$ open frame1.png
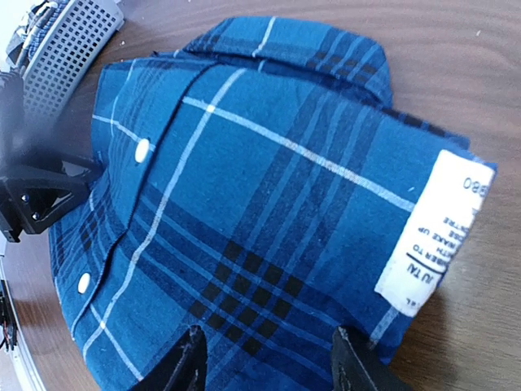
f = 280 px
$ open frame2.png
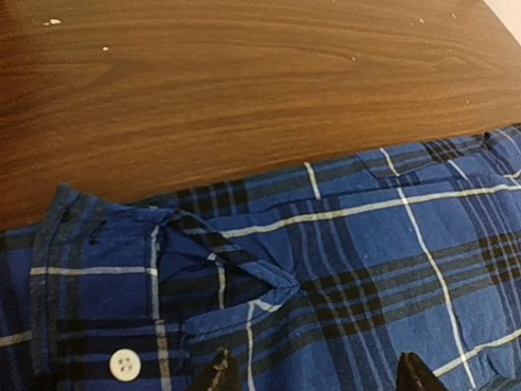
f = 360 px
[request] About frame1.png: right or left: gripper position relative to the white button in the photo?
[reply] right
